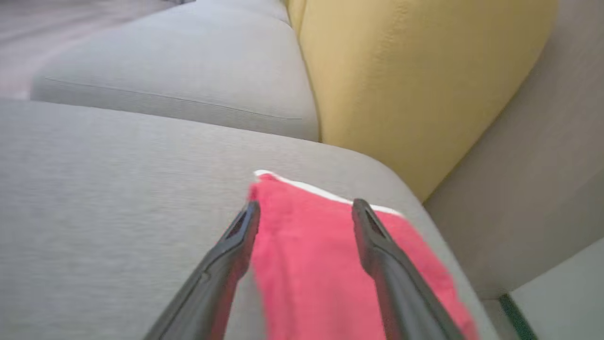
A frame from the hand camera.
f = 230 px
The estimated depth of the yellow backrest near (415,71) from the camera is 14.7 inches.
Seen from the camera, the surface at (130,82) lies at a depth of 16.4 inches.
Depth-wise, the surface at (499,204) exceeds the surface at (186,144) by 7.0 inches.
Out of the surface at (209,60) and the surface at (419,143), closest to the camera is the surface at (419,143).
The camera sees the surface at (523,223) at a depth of 16.2 inches.
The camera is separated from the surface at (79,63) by 16.5 inches.
